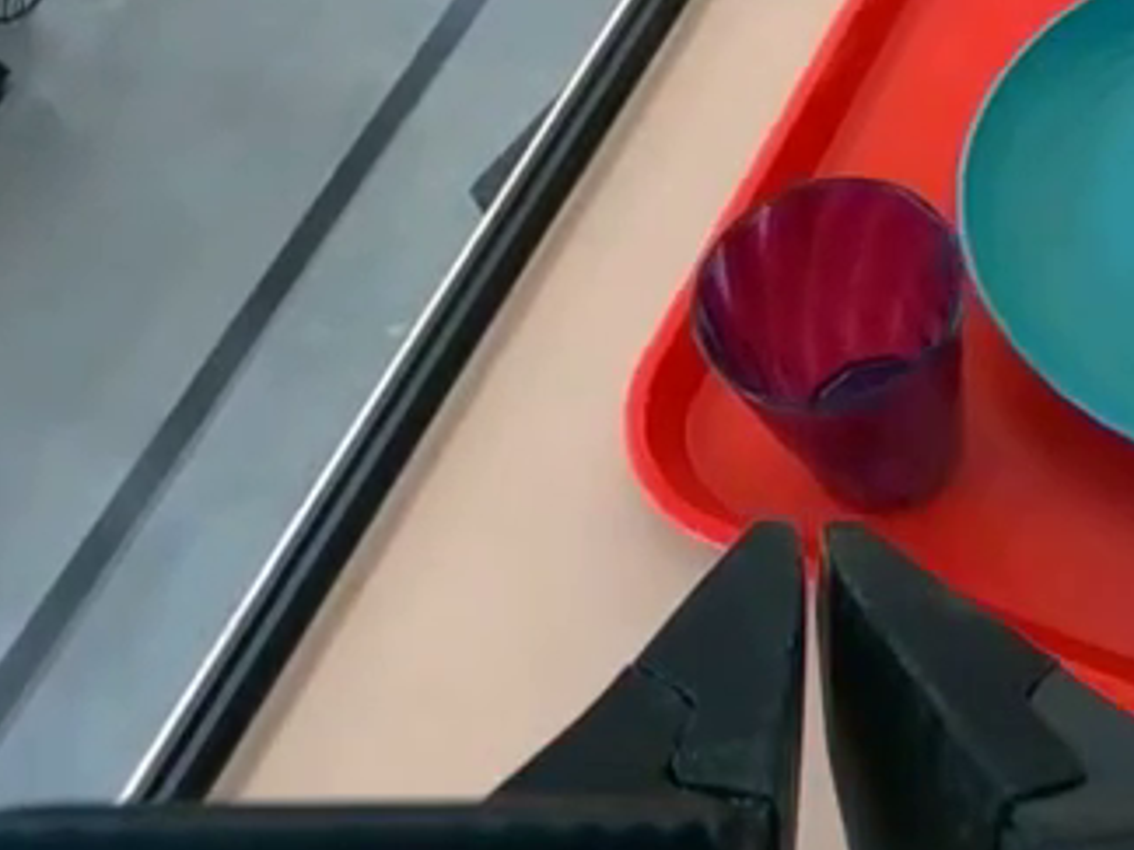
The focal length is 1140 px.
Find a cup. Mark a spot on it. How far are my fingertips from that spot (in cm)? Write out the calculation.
Where the fingertips would meet: pixel (811, 569), depth ≈ 11.0 cm
Cup: pixel (824, 320), depth ≈ 41.3 cm
Forward = object depth − fingertip depth = 41.3 − 11.0 = 30.3 cm
Right of the fingertips ≈ 3.3 cm
Down from the fingertips ≈ -3.8 cm
Distance = √(forward² + right² + down²) = √(30.3² + 3.3² + (-3.8)²) = 30.7 cm
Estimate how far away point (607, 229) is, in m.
0.563
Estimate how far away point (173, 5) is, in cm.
241.7
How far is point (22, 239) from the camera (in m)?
2.178
